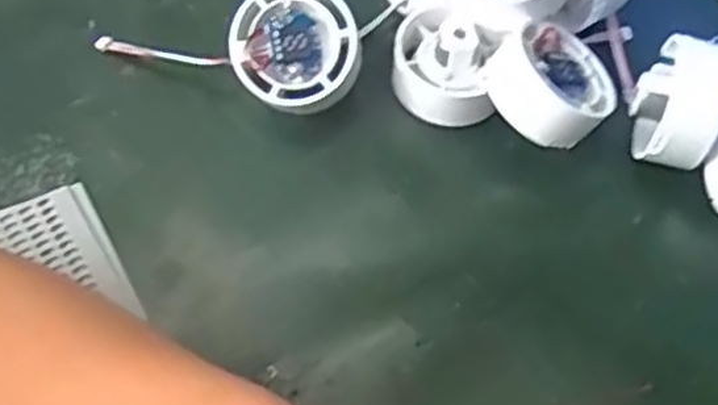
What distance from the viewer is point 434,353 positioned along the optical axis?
0.316 m

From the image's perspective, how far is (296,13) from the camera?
0.349m

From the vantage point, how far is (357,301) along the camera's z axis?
1.074 ft

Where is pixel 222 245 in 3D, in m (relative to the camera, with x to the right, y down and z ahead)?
(-0.056, 0.018, 0.332)

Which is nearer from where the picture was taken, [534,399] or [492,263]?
[534,399]

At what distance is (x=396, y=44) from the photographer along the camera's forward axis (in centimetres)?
37.1

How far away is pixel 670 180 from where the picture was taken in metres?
0.361

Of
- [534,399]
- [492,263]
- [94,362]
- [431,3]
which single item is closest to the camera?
[94,362]

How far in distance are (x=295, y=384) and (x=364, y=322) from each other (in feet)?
0.126

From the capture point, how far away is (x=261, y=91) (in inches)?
13.79

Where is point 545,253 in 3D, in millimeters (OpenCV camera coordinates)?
(81, 22, 346)

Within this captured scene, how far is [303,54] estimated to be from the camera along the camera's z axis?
35.0 cm

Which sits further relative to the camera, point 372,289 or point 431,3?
point 431,3

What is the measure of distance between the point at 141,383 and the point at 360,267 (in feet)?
0.406

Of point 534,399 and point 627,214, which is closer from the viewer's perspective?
point 534,399

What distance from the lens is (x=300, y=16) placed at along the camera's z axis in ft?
1.140

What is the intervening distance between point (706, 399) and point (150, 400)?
21.6cm

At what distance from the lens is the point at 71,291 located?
25.7cm

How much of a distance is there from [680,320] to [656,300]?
0.012 meters

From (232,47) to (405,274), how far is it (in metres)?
0.122

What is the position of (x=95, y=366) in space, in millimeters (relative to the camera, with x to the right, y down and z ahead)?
(-79, 49, 239)

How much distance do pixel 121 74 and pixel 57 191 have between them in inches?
2.60

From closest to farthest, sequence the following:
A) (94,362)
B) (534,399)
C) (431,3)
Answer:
(94,362) < (534,399) < (431,3)
